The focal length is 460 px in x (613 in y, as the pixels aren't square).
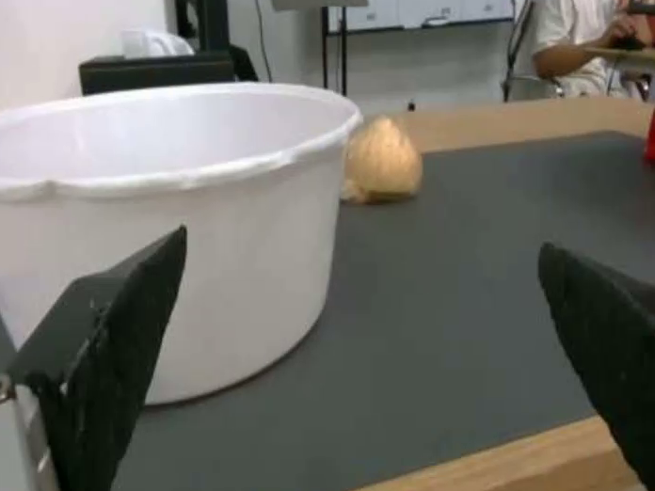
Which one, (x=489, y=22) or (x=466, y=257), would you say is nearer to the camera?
(x=466, y=257)

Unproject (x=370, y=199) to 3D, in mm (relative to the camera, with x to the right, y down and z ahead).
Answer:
(40, -32, 427)

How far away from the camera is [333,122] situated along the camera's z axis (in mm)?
294

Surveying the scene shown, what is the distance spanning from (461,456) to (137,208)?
15.0 centimetres

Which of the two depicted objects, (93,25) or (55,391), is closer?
(55,391)

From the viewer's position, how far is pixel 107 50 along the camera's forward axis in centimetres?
68.2

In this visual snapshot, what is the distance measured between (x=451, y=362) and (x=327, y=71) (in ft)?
8.759

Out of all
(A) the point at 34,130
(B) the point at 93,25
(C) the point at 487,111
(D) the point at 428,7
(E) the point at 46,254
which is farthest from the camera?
(D) the point at 428,7

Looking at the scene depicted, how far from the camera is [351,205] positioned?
42.4 centimetres

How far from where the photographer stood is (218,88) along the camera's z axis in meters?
0.362

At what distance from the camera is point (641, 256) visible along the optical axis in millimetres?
336

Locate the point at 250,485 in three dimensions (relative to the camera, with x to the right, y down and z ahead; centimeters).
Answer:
(-3.1, 7.2, 18.0)

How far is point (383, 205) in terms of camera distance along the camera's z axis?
0.424m

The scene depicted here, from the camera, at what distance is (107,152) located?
335mm

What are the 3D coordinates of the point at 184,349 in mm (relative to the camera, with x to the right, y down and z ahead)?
(-63, 34, 200)

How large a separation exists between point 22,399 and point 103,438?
1.8 centimetres

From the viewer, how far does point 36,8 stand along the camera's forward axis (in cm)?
64.3

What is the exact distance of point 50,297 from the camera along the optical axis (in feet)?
0.605

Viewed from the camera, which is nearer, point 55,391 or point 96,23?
point 55,391

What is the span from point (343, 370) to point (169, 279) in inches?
5.32

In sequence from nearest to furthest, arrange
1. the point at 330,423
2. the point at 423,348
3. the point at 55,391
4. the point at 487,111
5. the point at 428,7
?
the point at 55,391 → the point at 330,423 → the point at 423,348 → the point at 487,111 → the point at 428,7

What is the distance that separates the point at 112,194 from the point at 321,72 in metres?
2.962

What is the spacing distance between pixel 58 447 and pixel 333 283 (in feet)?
0.782
